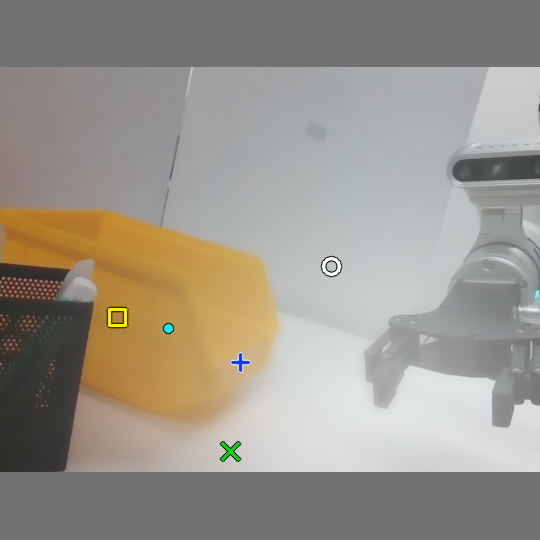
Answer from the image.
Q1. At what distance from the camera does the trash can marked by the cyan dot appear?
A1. about 0.435 m

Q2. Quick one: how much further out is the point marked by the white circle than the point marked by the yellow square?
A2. about 0.416 m

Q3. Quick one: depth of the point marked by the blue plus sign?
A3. about 0.481 m

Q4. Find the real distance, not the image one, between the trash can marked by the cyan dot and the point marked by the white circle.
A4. about 0.467 m

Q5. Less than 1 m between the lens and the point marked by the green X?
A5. yes

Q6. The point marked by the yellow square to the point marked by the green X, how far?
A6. about 0.133 m

